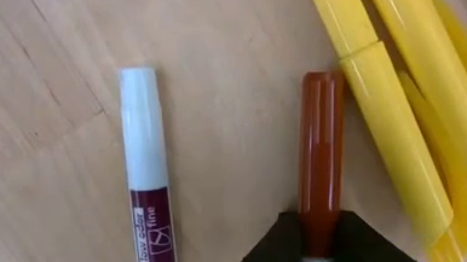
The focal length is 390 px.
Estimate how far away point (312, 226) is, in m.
0.10
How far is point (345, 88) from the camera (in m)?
0.10
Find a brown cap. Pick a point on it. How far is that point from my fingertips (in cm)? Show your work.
Where the fingertips would meet: at (317, 233), depth ≈ 11.0 cm
Brown cap: at (322, 83), depth ≈ 9.0 cm
Ahead = object depth − fingertip depth = 9.0 − 11.0 = -2.0 cm
Right of the fingertips ≈ -0.1 cm
Down from the fingertips ≈ -3.8 cm
Total distance = √(ahead² + right² + down²) = √((-2.0)² + (-0.1)² + (-3.8)²) = 4.3 cm
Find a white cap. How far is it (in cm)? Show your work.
Pixel: (142, 112)
Edges: (136, 68), (148, 189)
Size in the image = √((148 − 136)² + (189 − 68)²) = 122 px
Actual size ≈ 2.9 cm
Distance = focal length × actual size ÷ size in the image = 390 × 2.9 ÷ 122 = 9.3 cm
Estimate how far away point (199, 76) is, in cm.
9.9
